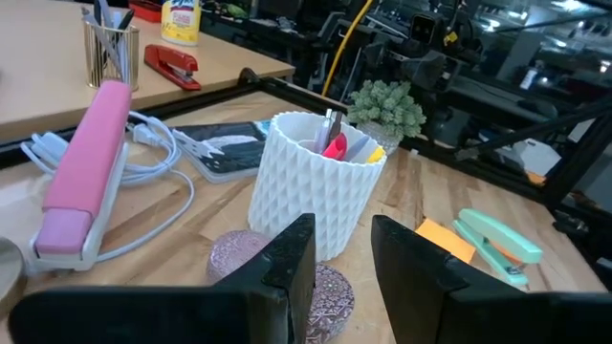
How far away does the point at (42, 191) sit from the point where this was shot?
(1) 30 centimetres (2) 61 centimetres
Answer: (1)
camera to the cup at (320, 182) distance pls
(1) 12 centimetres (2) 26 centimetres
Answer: (2)
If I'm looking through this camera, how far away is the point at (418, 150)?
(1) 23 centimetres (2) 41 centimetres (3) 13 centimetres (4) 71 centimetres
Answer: (4)
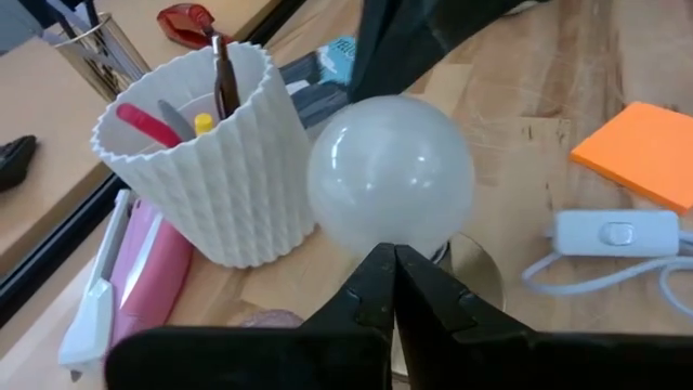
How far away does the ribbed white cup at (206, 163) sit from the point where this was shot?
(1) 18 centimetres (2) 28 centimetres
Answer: (1)
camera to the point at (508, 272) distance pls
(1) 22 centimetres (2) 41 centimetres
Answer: (1)
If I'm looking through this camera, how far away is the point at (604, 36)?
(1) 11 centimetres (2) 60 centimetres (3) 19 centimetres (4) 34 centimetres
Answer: (4)
